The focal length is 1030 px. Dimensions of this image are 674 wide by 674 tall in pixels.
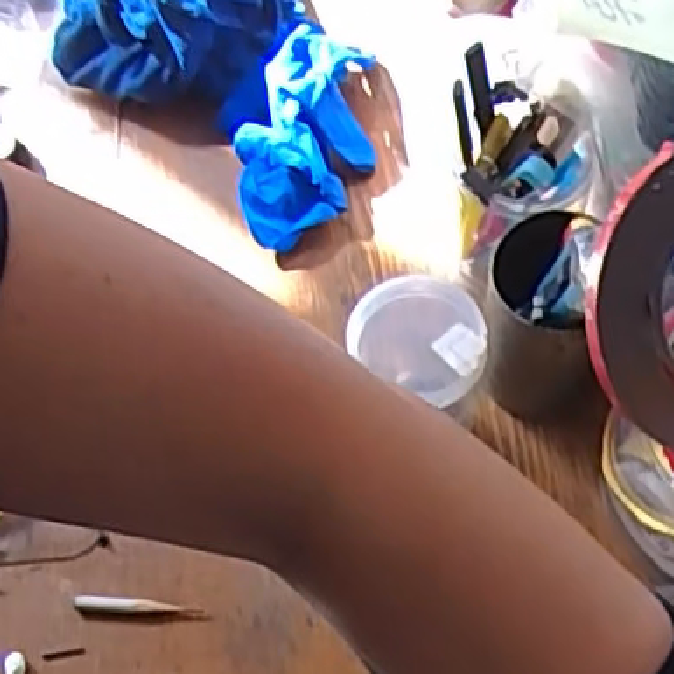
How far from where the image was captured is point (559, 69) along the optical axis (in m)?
0.50

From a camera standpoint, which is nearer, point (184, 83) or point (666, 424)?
point (666, 424)

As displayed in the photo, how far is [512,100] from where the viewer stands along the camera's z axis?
52.2cm

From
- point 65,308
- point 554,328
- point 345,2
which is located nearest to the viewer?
point 65,308

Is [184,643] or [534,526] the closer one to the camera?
[534,526]

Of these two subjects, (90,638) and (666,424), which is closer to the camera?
(666,424)

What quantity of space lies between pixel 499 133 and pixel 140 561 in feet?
0.97

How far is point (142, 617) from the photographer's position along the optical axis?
535 mm

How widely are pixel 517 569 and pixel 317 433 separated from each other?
6.4 centimetres

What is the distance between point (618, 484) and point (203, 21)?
374 millimetres

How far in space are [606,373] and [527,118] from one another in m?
0.17

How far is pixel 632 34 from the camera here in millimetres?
488

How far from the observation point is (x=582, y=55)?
1.617 feet

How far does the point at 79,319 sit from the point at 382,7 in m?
0.54

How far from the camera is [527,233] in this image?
20.09 inches

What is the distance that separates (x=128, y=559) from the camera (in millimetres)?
553

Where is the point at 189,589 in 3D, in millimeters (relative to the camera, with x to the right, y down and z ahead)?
(-76, 131, 543)

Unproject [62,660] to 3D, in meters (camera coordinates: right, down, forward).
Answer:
(-0.137, 0.162, 0.528)

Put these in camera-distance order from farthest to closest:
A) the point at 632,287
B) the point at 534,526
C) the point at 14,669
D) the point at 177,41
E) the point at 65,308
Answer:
the point at 177,41 > the point at 14,669 > the point at 632,287 > the point at 534,526 > the point at 65,308

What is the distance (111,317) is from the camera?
24.1cm

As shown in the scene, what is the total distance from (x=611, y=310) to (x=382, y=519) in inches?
7.67

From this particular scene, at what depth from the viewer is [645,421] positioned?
0.43 m

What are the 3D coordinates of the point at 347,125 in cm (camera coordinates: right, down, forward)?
(0.7, -13.2, 64.3)
